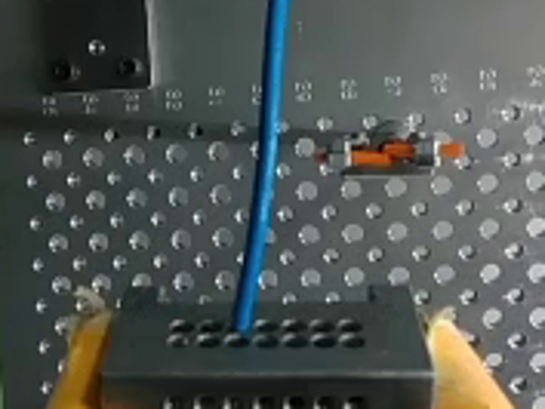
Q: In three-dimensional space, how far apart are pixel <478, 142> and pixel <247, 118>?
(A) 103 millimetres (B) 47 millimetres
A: (A)
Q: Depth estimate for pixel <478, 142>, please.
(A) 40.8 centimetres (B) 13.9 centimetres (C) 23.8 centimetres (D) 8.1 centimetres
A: (A)
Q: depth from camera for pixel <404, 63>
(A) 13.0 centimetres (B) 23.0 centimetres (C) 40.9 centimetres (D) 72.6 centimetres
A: (C)
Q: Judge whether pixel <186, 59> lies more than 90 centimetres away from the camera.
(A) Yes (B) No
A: (B)
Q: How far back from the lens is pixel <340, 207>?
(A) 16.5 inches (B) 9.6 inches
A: (A)
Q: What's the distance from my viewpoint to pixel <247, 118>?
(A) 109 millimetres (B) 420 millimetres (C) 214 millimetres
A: (B)
